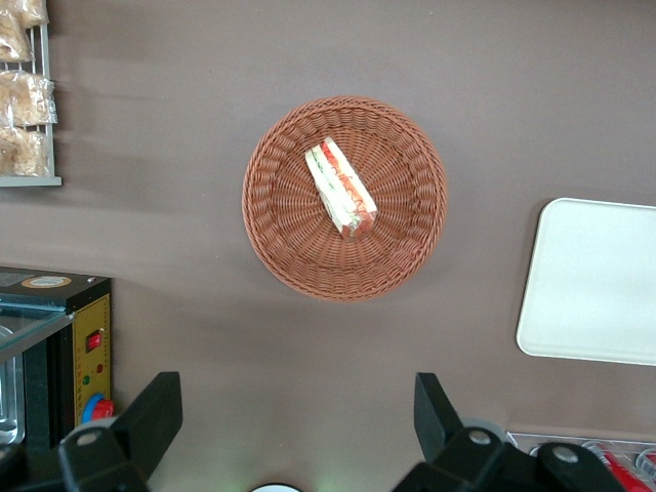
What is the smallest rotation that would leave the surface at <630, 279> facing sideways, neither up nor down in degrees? 89
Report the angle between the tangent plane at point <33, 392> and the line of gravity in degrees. 88
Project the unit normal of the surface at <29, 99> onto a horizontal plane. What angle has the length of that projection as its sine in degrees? 13
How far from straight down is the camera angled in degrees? 10
